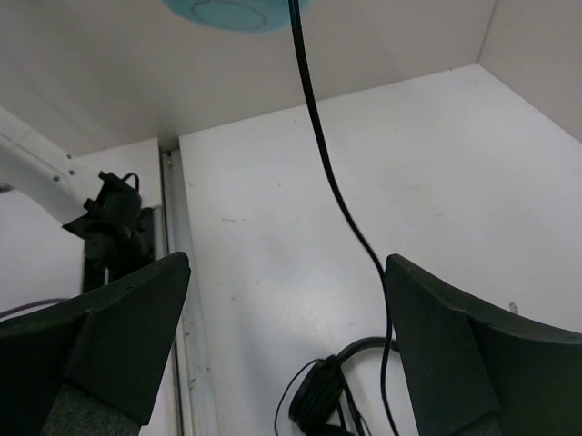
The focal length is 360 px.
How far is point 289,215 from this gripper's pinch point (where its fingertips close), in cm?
42.6

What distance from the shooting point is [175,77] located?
25.12 inches

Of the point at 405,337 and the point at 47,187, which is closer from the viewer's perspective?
the point at 405,337

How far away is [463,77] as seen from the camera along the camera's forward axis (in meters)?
0.781

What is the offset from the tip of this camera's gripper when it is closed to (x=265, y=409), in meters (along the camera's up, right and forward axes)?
(-0.200, -0.031, 0.251)

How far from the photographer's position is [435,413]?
94mm

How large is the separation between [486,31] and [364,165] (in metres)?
0.442

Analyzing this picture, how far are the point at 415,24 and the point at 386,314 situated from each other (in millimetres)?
575

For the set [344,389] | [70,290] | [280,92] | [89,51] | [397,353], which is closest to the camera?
[344,389]

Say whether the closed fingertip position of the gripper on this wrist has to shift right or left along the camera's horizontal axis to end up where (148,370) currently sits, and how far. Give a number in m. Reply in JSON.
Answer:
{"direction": "left", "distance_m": 0.041}

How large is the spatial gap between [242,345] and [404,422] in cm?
20.5

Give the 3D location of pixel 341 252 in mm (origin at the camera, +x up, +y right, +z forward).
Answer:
(-55, 62, 523)

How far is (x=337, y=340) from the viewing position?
443 millimetres

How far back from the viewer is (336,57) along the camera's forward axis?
708mm

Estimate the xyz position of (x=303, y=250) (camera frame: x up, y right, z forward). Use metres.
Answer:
(-0.052, 0.006, 0.531)

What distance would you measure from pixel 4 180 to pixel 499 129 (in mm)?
758

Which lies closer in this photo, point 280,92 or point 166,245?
point 166,245

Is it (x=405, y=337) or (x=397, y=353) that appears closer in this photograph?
(x=405, y=337)

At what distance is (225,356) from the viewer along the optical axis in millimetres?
441

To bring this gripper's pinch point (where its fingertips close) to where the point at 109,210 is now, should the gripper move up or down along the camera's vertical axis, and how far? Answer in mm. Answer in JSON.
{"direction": "up", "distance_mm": 25}

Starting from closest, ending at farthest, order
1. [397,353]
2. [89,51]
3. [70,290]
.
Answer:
[397,353], [70,290], [89,51]

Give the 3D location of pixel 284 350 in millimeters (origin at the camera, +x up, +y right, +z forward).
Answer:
(-167, -18, 440)

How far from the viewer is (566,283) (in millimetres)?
462

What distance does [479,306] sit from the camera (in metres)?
0.089

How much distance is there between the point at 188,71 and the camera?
637mm

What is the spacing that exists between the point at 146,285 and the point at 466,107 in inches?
29.71

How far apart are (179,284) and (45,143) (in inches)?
13.83
